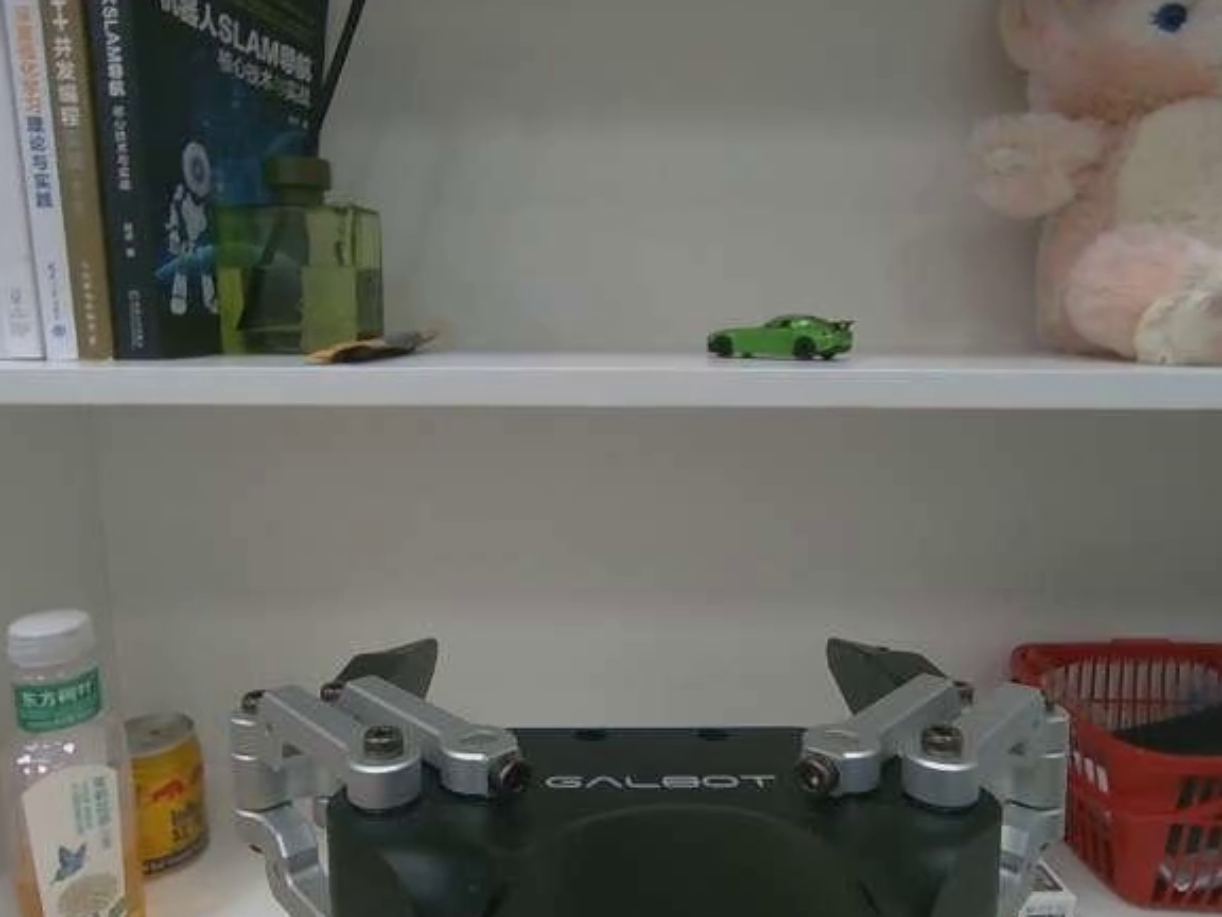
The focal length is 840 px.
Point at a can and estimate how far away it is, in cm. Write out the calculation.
Pixel: (170, 788)
Opposite edges: (160, 715), (177, 865)
Size in the image = √((177 - 160)² + (865 - 715)²) = 151 px
Physical size ≈ 10.0 cm
Distance = focal length × physical size / size in the image = 840 × 10.0 / 151 = 55.6 cm
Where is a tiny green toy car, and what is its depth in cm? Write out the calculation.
Pixel: (781, 338)
Opposite edges: (707, 337), (853, 337)
Size in the image = 853 - 707 = 146 px
Physical size ≈ 8.1 cm
Distance = focal length × physical size / size in the image = 840 × 8.1 / 146 = 46.6 cm
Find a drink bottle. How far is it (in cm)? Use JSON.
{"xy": [64, 814], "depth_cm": 44.8}
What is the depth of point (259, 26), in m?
0.522
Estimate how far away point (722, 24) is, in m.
0.586
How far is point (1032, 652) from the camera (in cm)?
64.5
